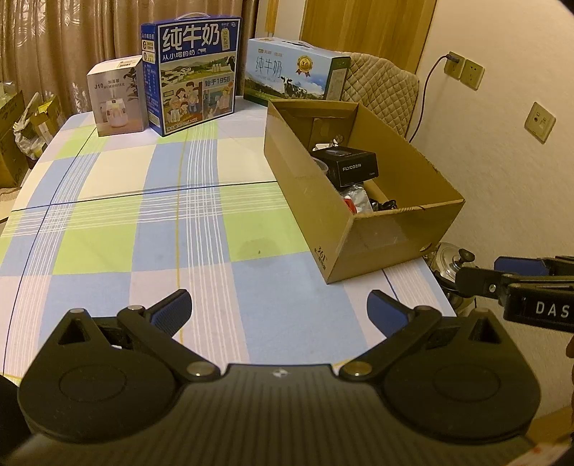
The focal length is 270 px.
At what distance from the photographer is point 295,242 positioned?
407 mm

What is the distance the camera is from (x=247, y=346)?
289 mm

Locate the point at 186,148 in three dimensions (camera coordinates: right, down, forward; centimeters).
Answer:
(-20.7, -17.5, 54.9)

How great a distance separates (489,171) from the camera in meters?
0.64

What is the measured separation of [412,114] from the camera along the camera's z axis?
0.92 meters

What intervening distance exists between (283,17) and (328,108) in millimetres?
628

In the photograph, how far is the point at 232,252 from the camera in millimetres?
382

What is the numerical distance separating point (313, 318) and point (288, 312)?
0.107 feet

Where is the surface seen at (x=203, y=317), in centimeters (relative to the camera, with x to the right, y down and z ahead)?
(-9.3, 10.9, 30.6)

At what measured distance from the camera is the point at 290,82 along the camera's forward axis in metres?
0.65

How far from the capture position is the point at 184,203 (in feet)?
1.44

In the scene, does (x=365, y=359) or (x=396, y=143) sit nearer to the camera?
(x=365, y=359)

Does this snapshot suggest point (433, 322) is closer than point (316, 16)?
Yes

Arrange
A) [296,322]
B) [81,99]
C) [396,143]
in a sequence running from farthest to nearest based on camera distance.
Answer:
1. [81,99]
2. [396,143]
3. [296,322]

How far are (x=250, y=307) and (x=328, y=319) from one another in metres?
0.10

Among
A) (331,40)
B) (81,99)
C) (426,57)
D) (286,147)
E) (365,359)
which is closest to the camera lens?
(365,359)

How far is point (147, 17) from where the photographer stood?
1.01 m

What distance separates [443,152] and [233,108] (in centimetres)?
73.7

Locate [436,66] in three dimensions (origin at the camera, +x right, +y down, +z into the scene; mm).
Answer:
(579, -598, 733)

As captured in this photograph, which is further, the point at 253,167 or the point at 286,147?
the point at 253,167

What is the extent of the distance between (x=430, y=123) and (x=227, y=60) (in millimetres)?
756

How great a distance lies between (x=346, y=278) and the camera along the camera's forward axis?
0.36 m

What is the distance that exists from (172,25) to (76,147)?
0.38 metres
